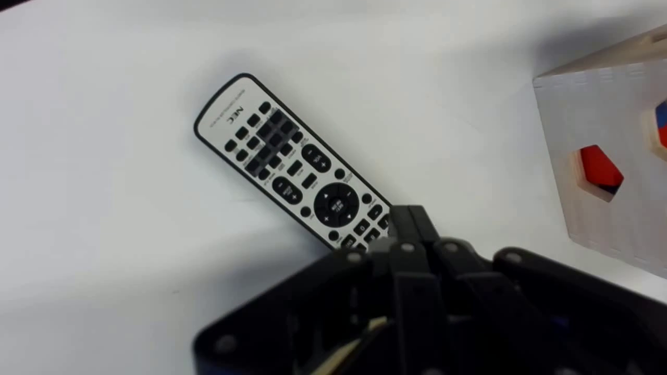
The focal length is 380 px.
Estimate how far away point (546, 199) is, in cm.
30.4
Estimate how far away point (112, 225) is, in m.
0.246
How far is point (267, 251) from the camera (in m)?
0.268
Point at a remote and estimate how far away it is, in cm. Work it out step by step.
Location: (248, 128)
Endpoints: (270, 198), (322, 140)
Span in pixels = √((322 − 270)² + (198 − 140)²) = 78 px
True span ≈ 4.9 cm
Depth = focal length × true span ÷ span in pixels = 380 × 4.9 ÷ 78 = 23.9 cm
